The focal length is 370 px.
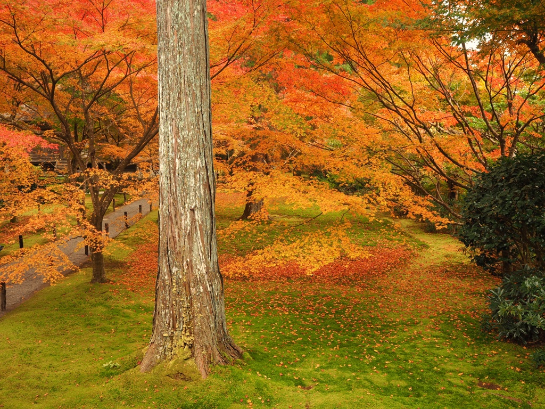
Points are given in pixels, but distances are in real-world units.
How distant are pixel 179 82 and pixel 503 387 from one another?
18.8 ft

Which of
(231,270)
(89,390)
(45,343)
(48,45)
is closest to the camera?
(89,390)

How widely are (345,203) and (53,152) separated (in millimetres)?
23083

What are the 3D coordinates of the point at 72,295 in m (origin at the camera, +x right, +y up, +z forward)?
(-5.24, -2.37, 9.69)

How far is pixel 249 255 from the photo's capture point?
10641 mm

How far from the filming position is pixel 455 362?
5676 mm

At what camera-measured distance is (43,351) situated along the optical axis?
245 inches

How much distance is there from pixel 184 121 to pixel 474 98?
13.2 metres

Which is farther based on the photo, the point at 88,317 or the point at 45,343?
the point at 88,317

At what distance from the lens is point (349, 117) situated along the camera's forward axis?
10555 millimetres

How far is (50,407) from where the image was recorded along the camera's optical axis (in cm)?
418

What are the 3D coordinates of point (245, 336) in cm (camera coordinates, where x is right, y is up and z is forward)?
(-51, -245, 686)

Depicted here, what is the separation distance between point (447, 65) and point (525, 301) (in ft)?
20.2

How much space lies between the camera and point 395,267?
13.1 meters

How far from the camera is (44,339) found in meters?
6.88

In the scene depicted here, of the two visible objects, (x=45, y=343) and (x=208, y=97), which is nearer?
(x=208, y=97)

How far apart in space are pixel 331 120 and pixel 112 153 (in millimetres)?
10167

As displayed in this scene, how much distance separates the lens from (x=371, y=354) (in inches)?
239

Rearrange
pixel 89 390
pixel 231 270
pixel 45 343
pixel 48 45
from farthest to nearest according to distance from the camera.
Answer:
pixel 231 270, pixel 48 45, pixel 45 343, pixel 89 390

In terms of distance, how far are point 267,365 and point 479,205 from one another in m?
4.30

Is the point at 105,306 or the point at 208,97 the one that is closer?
the point at 208,97

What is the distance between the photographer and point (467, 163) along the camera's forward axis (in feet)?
30.9

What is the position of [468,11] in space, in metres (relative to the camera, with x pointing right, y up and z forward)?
(3.30, 3.24, 6.25)
